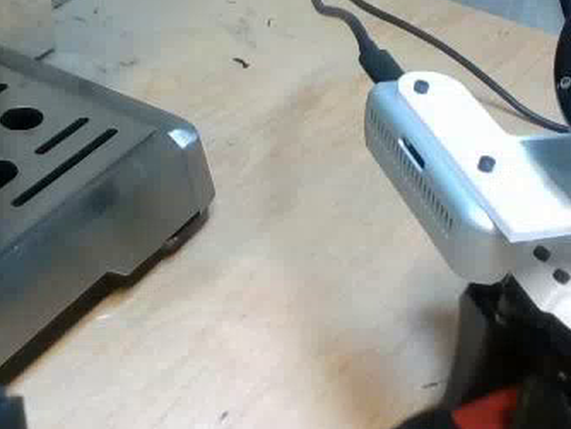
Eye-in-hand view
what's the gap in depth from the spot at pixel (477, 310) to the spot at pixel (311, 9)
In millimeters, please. 329 mm
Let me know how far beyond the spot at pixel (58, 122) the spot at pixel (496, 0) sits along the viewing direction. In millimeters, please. 891 mm
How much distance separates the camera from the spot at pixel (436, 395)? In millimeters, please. 434 mm
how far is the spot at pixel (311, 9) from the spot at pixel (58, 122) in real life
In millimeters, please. 271 mm
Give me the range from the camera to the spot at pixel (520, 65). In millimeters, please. 654 mm
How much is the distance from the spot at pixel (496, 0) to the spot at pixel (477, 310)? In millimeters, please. 1067 mm
